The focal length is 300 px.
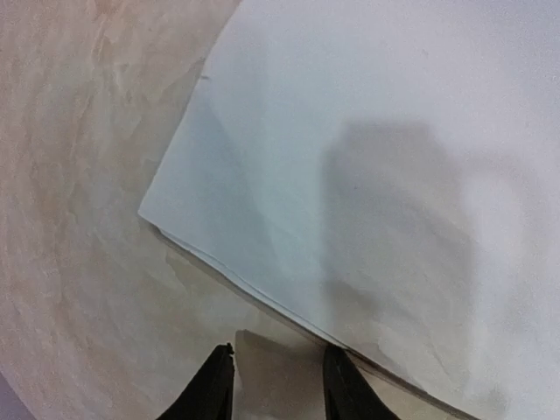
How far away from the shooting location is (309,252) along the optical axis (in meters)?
0.092

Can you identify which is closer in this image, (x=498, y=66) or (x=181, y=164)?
(x=498, y=66)

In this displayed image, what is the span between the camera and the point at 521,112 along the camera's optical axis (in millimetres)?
66

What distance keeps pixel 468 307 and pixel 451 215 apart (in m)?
0.032

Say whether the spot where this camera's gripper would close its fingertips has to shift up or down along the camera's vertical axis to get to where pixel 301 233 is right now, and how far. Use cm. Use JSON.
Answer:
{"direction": "up", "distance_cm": 4.4}

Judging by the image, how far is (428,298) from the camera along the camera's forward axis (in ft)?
0.273

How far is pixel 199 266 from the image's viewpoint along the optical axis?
10.3 cm

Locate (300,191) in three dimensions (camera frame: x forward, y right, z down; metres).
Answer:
(0.090, 0.007, -0.004)

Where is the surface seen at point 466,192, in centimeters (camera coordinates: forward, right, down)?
(7.5, 5.5, -0.4)

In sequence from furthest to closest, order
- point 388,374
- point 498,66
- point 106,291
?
point 106,291 > point 388,374 > point 498,66

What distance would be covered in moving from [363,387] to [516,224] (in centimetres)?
6.6

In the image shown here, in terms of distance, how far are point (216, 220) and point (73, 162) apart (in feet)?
0.271

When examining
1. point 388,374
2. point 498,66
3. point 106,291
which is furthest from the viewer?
point 106,291

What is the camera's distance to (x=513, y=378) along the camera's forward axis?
76mm

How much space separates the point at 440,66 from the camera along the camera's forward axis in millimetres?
72

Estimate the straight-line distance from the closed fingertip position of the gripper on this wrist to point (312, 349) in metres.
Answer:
0.012

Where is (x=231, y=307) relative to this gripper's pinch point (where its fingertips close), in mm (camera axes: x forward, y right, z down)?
(9, -17, -16)

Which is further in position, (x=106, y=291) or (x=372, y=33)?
(x=106, y=291)

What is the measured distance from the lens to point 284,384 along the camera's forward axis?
0.329ft

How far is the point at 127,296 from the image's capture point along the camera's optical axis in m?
0.116

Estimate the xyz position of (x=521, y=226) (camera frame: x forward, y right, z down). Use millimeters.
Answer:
(71, 75, 7)

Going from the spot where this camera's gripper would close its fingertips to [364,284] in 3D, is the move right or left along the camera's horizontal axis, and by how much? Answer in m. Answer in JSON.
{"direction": "right", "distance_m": 0.027}

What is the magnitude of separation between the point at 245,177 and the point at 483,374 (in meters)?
0.112

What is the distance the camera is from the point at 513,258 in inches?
2.89

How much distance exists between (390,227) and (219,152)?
2.33 inches
